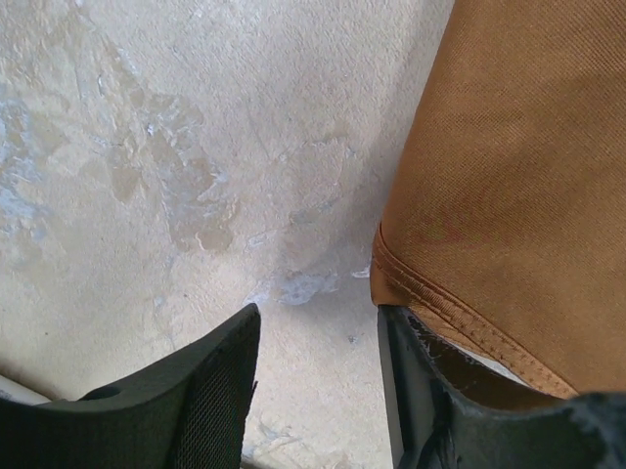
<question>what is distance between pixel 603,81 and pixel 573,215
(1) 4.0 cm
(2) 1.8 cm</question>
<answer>1</answer>
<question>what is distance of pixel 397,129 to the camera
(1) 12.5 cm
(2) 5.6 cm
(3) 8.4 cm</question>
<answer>1</answer>
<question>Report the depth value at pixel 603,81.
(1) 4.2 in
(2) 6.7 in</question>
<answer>1</answer>
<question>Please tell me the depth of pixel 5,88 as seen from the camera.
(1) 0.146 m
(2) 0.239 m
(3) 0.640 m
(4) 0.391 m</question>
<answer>1</answer>
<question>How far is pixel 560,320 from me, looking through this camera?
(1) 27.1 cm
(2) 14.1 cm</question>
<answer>2</answer>
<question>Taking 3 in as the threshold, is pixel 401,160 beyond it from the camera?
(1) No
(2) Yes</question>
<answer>2</answer>
